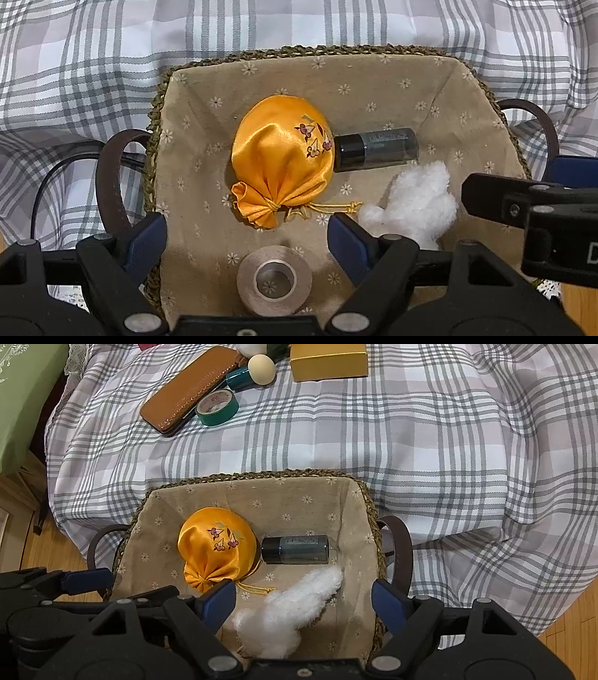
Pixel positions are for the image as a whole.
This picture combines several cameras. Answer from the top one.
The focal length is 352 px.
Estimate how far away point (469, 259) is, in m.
0.077
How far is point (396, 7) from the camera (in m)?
0.232
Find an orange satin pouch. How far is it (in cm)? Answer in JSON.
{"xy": [282, 159], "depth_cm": 22.0}
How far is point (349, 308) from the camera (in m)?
0.064
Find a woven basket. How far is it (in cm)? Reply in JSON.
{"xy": [292, 54], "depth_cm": 22.8}
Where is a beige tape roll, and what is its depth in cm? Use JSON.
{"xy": [273, 279], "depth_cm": 21.8}
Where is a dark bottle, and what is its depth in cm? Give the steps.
Position in the image: (377, 147)
Endpoints: (373, 131), (377, 168)
Apparent size = sqrt((377 - 373)**2 + (168 - 131)**2) = 37 px
True size ~ 3.0 cm
Depth = focal length * true size / apparent size = 352 * 3.0 / 37 = 28.5 cm
